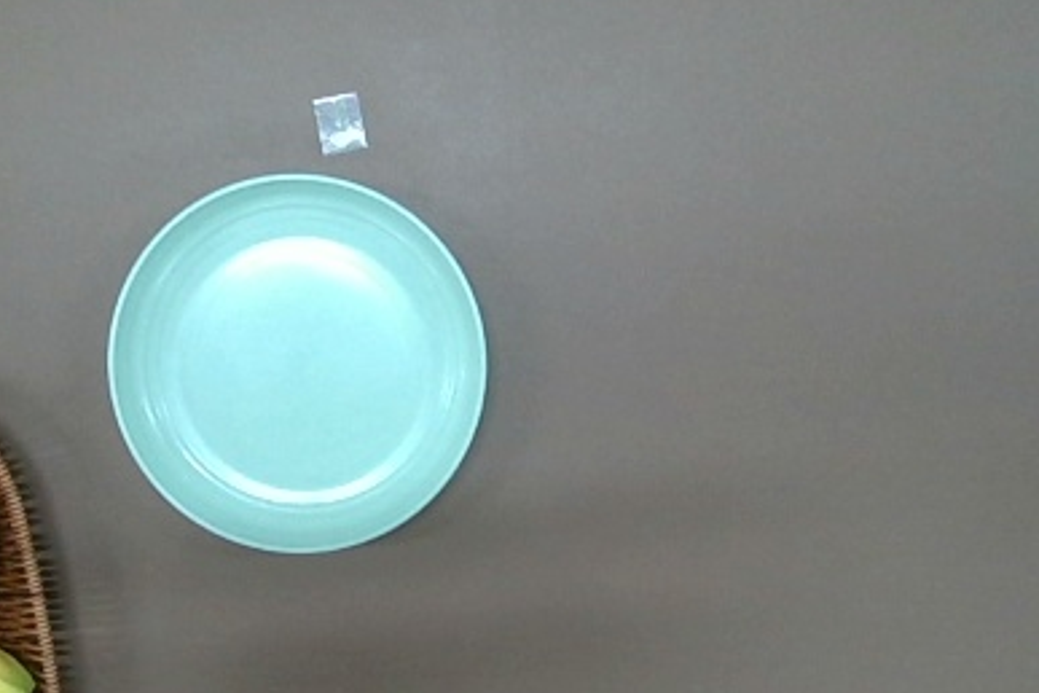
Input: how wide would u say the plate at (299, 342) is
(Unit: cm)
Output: Around 19.7 cm.
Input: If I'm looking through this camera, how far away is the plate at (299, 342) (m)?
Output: Around 0.560 m.
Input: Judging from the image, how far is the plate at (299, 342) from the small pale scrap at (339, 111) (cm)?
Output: Around 12.5 cm.
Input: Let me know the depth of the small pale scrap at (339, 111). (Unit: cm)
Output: Around 55.4 cm.
